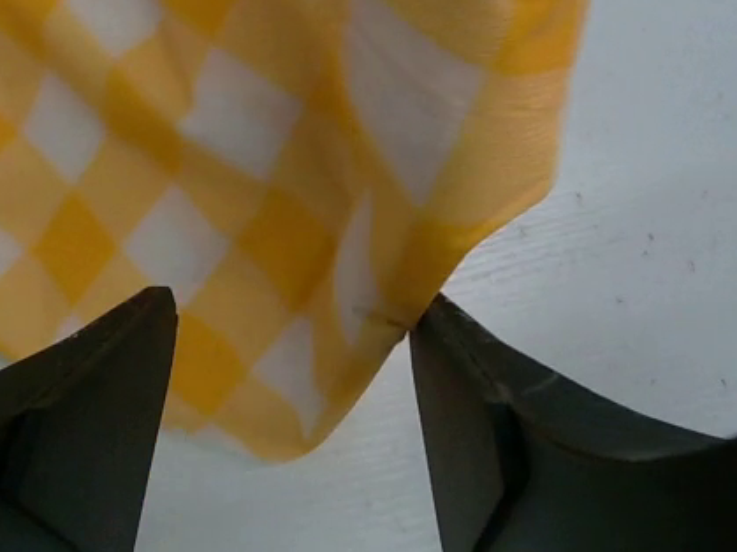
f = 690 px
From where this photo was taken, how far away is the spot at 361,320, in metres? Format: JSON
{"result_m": 0.158}
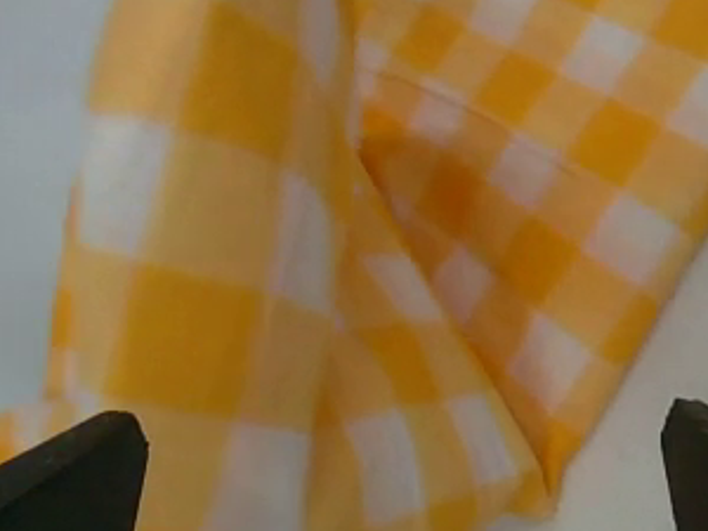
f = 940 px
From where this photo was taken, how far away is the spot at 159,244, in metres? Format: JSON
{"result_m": 0.195}
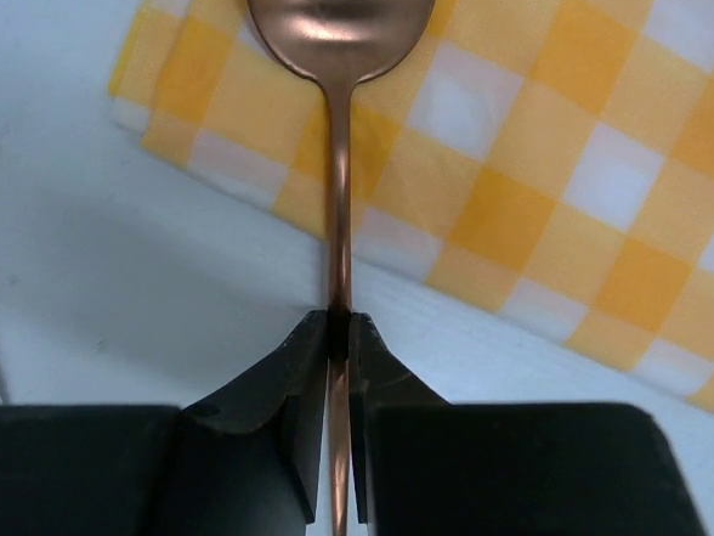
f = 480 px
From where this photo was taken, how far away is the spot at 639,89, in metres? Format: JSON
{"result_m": 0.137}
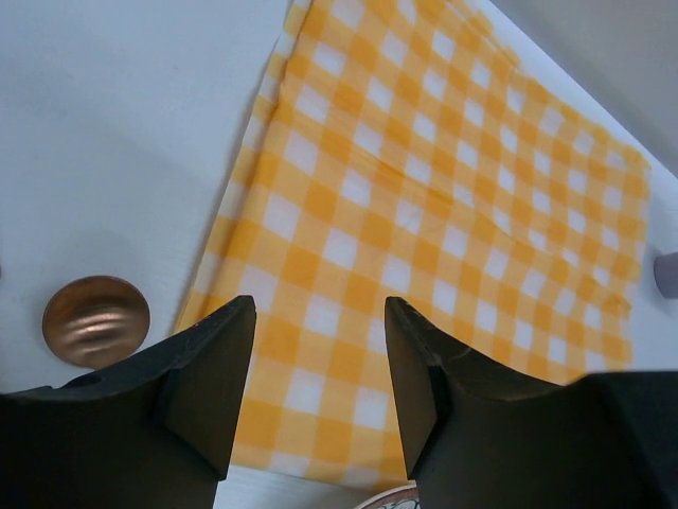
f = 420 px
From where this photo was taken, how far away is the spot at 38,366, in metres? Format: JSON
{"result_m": 0.206}
